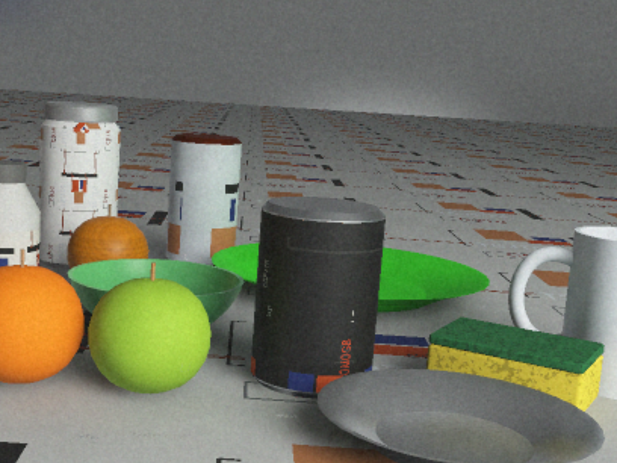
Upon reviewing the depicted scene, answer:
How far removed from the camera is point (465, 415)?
21.86 inches

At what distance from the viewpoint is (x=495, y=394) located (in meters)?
0.57

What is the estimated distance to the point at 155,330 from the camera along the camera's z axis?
0.53 metres

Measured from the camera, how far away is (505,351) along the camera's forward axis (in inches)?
23.00

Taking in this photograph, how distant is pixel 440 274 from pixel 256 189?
67.9cm

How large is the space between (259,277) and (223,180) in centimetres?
32.9

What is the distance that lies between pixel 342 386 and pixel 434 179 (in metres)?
1.40

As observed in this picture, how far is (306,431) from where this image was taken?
0.52 metres

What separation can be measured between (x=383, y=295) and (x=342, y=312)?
28.1 cm

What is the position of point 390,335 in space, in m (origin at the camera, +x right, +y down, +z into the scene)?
(0.061, 0.077, 0.730)

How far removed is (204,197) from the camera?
0.90 meters

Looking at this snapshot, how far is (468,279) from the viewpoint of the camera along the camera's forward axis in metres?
0.87

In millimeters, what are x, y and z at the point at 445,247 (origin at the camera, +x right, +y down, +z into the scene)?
(156, 18, 1136)

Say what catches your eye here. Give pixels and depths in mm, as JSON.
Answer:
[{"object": "jar", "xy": [76, 171], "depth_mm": 844}, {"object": "can", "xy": [315, 292], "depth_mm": 559}]

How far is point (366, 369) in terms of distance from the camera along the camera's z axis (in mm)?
586

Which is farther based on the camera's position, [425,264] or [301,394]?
[425,264]

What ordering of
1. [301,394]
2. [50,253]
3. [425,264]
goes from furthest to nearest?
[425,264]
[50,253]
[301,394]
